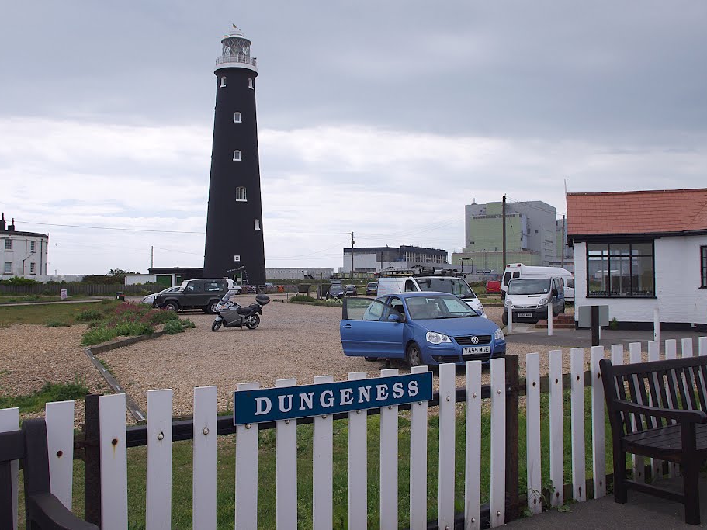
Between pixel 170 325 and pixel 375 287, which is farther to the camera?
pixel 375 287

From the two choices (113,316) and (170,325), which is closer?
(170,325)

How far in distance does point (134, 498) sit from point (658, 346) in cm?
421

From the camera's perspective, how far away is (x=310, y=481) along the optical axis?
521 cm

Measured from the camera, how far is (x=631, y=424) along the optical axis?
4832 millimetres

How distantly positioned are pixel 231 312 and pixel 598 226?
13.0m

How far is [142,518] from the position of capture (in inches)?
174

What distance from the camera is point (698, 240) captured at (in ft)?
68.4

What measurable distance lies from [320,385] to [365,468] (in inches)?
23.0

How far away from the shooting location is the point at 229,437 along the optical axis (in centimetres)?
691

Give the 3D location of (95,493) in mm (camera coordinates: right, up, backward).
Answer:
(-1171, -1037, -2957)

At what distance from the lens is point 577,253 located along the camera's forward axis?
22686mm

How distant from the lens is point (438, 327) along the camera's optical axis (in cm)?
1154

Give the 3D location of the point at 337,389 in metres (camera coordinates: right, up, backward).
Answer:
(-0.09, -0.69, -3.61)

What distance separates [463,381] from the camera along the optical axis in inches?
416

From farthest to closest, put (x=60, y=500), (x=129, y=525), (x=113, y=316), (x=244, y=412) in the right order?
(x=113, y=316) → (x=129, y=525) → (x=244, y=412) → (x=60, y=500)

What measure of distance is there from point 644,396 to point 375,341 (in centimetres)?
815

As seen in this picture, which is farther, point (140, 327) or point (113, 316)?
point (113, 316)

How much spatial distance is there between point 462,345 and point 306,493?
6.66m

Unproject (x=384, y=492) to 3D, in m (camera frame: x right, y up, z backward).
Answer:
(0.18, -1.35, -3.87)

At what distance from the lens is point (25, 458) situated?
2.63 meters

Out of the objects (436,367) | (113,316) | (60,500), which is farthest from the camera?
(113,316)

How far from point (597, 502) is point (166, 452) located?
3.19m
